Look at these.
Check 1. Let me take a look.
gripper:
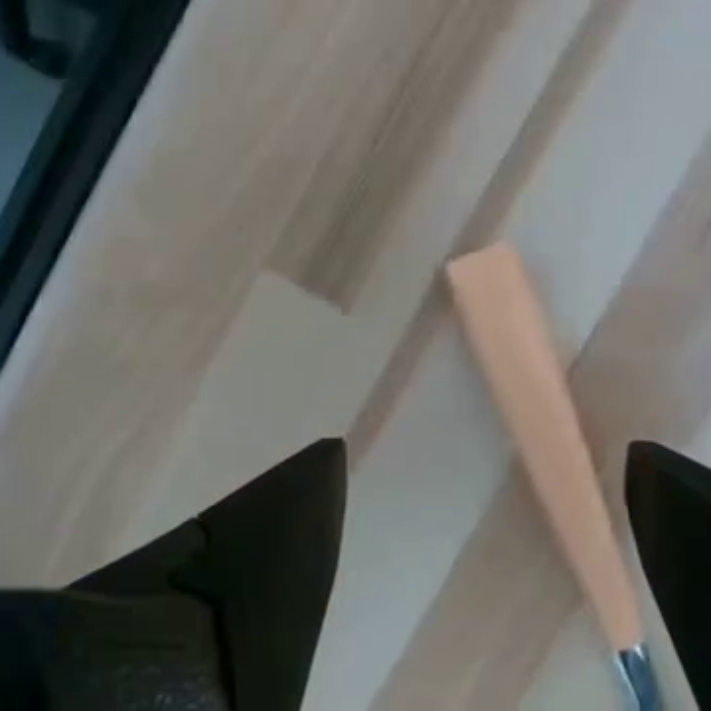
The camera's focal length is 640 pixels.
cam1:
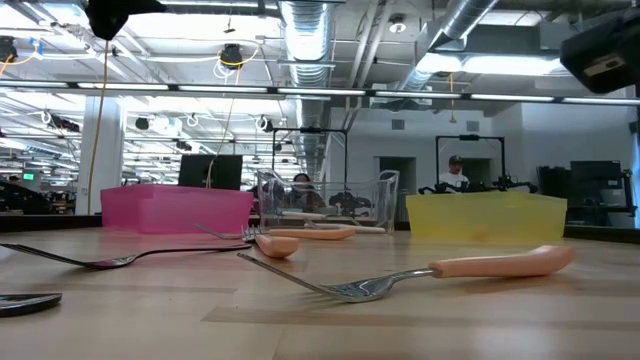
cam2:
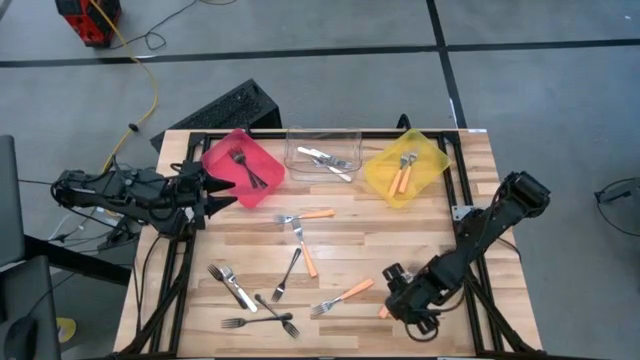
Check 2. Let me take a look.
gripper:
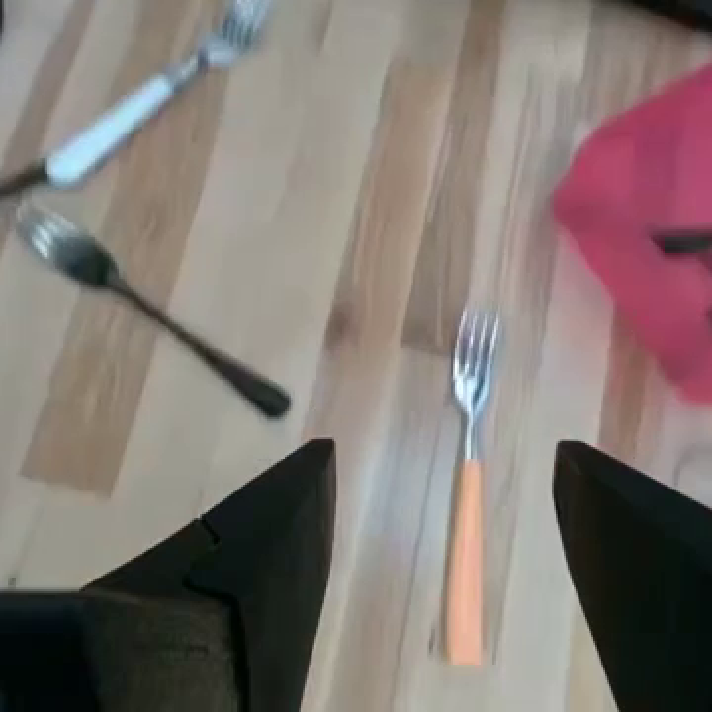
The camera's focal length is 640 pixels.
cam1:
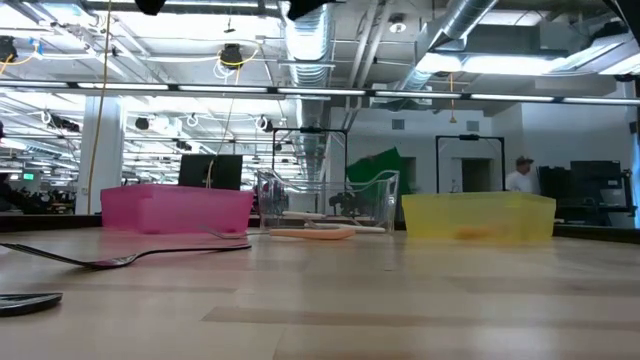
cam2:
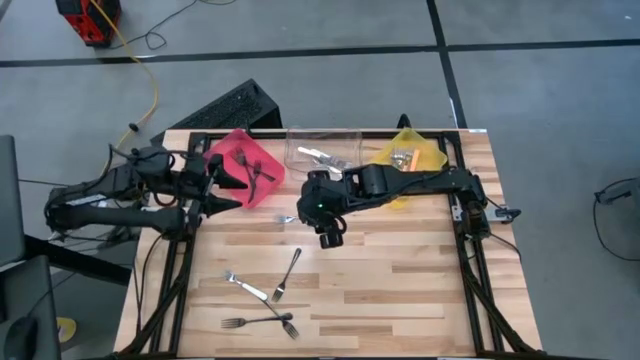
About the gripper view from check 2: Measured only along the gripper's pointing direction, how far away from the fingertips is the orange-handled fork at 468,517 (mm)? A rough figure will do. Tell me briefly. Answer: About 206 millimetres.
